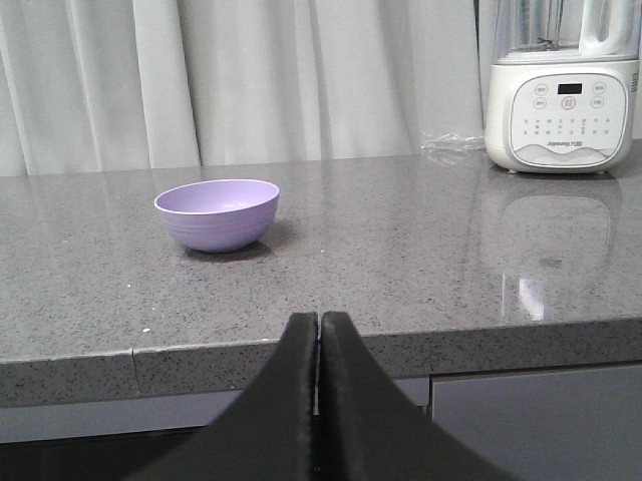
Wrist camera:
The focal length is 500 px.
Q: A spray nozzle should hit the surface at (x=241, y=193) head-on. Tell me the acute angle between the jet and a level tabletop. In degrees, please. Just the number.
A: 18
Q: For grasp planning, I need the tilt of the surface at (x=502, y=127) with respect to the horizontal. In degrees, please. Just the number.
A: 88
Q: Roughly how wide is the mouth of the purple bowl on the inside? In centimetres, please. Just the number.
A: 12.7
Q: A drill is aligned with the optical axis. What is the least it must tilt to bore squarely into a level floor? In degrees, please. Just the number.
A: 69
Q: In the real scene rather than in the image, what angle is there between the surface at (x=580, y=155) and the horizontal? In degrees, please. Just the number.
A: 87
